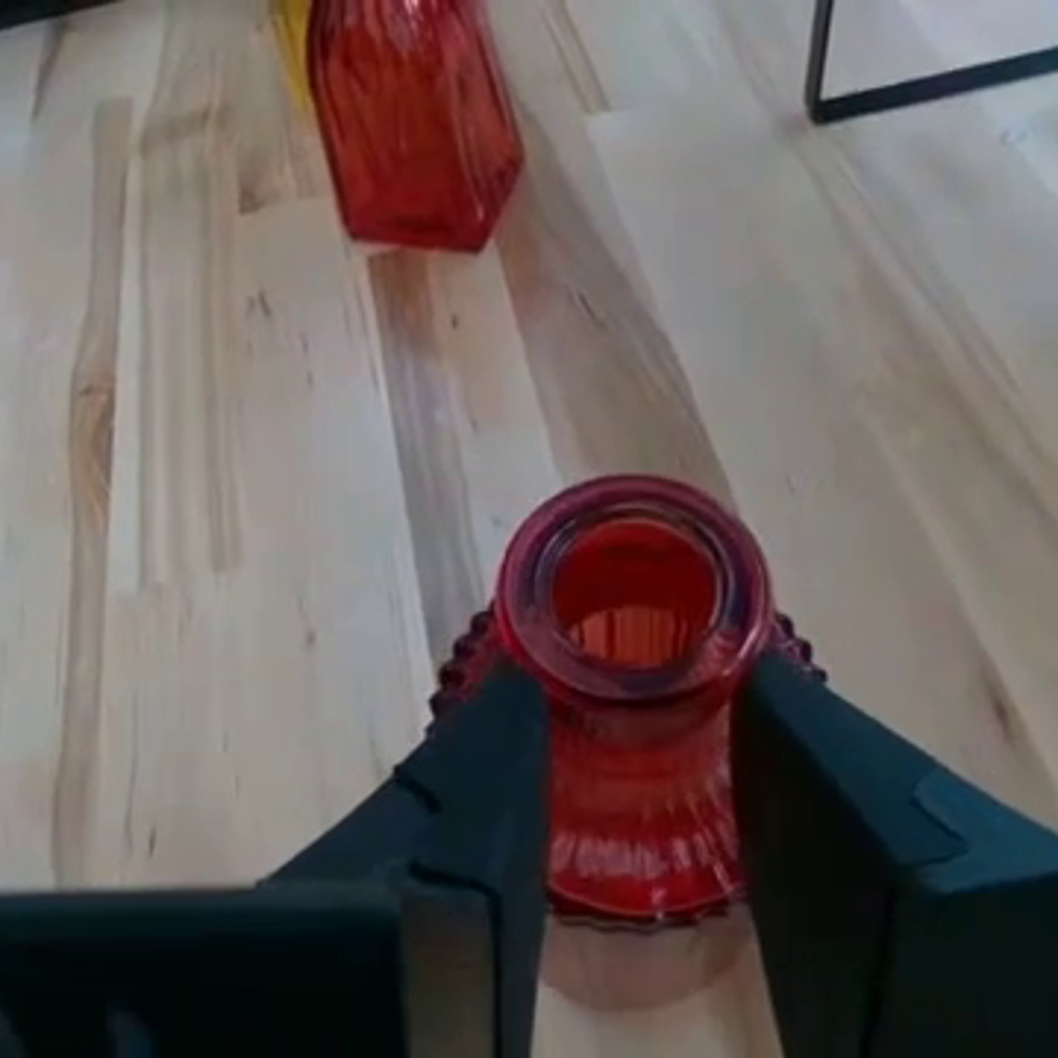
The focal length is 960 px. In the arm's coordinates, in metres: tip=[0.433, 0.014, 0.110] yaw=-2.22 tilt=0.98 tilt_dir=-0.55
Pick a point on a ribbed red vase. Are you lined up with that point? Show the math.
Ribbed red vase: pixel (624, 706)
Where the gripper would land if lowered straight down: (640, 690)
Offset right in the picture ≈ -0.001 m
Offset up in the picture ≈ -0.006 m
Picture right, in the arm's axes = (cos(yaw), sin(yaw)) = (cos(-2.22), sin(-2.22)) = (-0.605, -0.797)
Picture up, in the arm's axes = (-sin(yaw), cos(yaw)) = (0.797, -0.605)
Move = offset right * picture right + offset up * picture up = -0.001 * (-0.605, -0.797) + (-0.006) * (0.797, -0.605) = (-0.004, 0.004) m
Target = tip + move = (0.433, 0.014) + (-0.004, 0.004) = (0.429, 0.018) m
Distance to move = sqrt((-0.004)^2 + 0.004^2) = 0.006 m
Lined up (within 0.02 m)? 0.006 < 0.02, so yes
